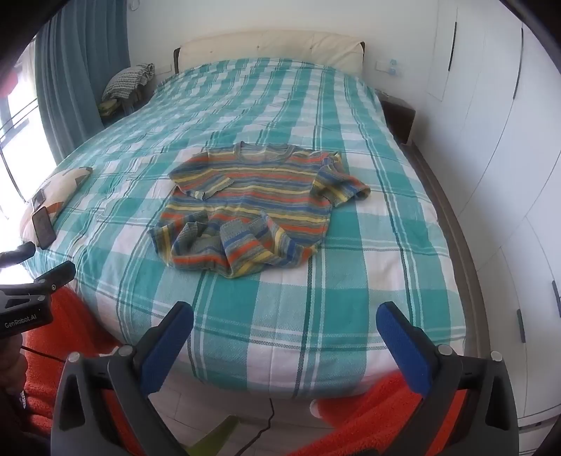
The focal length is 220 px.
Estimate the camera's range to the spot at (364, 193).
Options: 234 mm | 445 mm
445 mm

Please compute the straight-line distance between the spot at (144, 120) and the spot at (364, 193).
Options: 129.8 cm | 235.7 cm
129.8 cm

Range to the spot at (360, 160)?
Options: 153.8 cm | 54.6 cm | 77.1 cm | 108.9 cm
54.6 cm

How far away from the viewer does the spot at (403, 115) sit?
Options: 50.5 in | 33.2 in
50.5 in

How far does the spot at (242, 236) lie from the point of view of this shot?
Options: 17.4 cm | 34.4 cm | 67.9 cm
34.4 cm

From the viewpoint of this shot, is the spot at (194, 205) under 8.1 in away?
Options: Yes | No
No

